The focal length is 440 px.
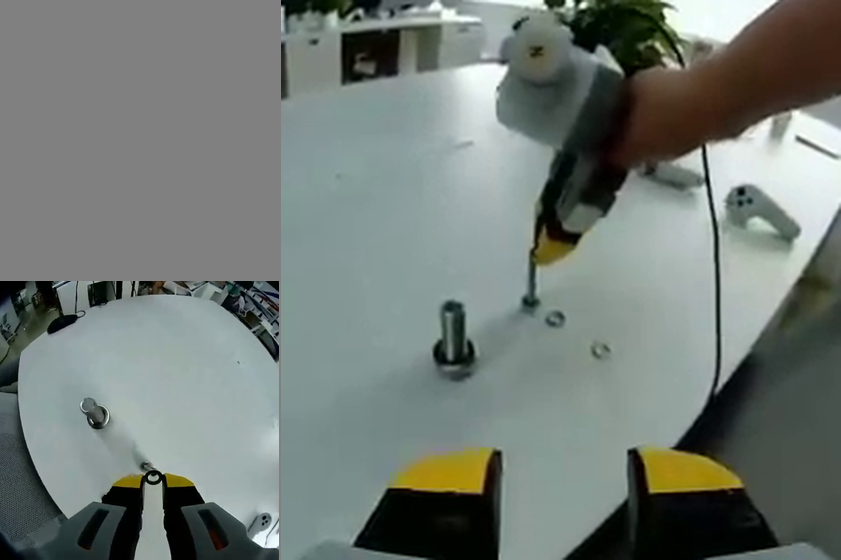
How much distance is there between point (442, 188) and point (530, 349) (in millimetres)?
337

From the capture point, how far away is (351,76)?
3374 millimetres

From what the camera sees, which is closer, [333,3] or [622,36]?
[622,36]

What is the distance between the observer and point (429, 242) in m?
0.505

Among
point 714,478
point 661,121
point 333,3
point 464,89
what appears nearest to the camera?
point 714,478

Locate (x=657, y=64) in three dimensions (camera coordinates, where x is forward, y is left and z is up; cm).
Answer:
(100.3, -25.0, 55.1)

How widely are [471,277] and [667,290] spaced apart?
22.2cm

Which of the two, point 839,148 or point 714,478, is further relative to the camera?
point 839,148

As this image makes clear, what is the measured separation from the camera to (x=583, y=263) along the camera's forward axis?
1.670 ft

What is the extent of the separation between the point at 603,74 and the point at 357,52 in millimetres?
4094

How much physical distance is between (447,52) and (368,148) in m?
3.108

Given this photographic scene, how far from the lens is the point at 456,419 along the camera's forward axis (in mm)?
324

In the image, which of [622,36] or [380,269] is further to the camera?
[622,36]

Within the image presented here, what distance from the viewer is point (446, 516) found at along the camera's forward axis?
0.078 metres

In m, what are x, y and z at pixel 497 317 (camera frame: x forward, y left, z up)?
(0.421, 0.062, -0.036)

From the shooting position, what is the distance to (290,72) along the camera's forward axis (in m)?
2.321

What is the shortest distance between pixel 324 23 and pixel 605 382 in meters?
3.554

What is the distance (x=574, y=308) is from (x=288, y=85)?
119.60 inches

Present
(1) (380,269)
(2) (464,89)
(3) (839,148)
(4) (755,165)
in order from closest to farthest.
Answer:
(1) (380,269) → (4) (755,165) → (2) (464,89) → (3) (839,148)

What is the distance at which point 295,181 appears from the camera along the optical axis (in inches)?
23.31

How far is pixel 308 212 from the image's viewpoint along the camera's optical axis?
524 mm

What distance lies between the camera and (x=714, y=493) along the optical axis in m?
0.084

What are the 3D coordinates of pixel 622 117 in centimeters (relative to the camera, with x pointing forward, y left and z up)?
(27.1, -4.1, 10.6)
